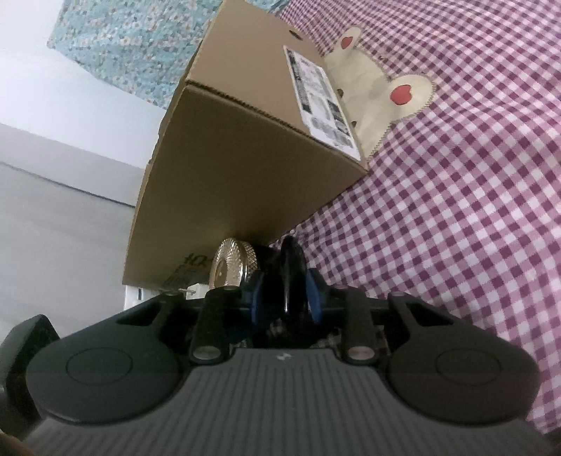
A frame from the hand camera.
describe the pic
A black gripper is near a brown box with a white label, on purple-and-white checked fabric, with a pale curved object and teal patterned fabric behind.

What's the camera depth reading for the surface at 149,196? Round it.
About 5 inches from the camera.

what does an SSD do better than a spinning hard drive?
It reads and writes data faster because it has no moving parts.

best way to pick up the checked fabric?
Pinch a loose fold and lift gently.

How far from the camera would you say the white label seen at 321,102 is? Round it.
6 inches.

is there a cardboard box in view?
Yes, there's a brown cardboard box in view.

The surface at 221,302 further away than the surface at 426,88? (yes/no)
No.

